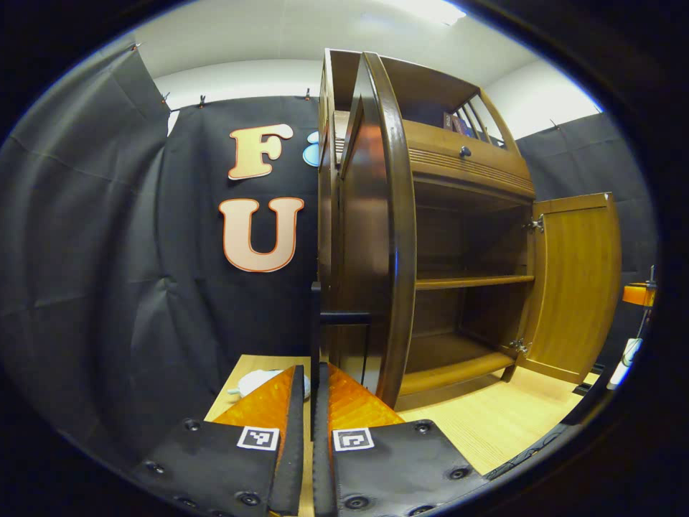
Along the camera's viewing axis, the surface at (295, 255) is 86 centimetres out.
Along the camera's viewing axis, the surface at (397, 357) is 12 centimetres out.
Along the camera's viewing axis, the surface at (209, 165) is 78 centimetres out.
